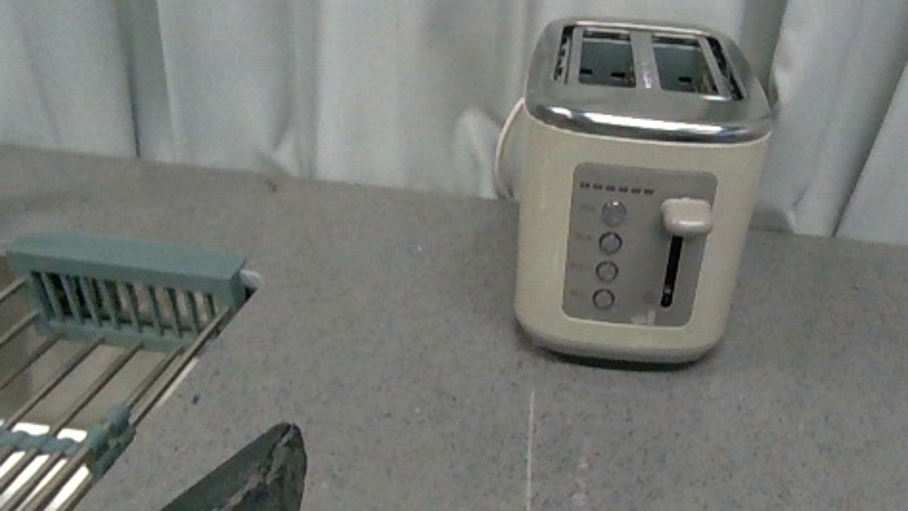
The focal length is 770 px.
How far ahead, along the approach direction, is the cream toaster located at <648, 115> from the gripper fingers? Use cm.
35.7
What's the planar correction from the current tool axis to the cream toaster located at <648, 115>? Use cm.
right 5.2 / down 5.1
